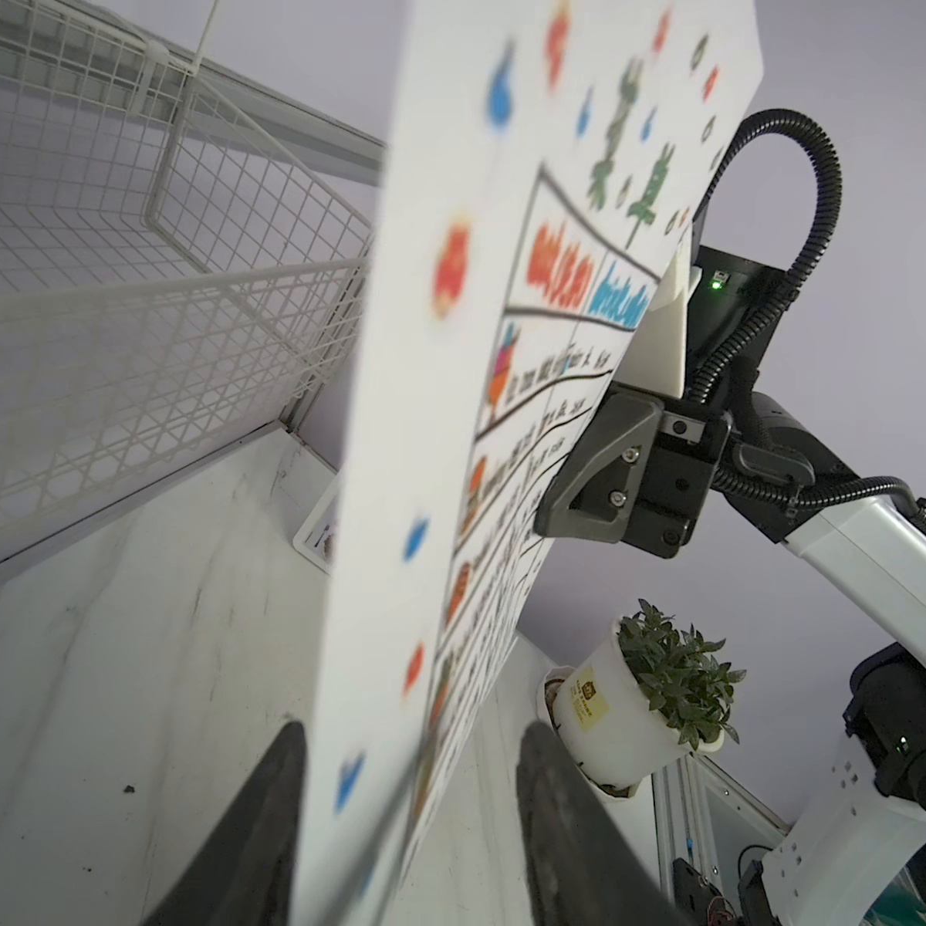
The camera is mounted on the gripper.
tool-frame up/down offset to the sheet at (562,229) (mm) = up by 82
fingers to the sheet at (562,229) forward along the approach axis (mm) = 17
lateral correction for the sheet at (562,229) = right
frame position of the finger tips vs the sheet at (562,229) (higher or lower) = lower
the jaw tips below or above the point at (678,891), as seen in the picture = above
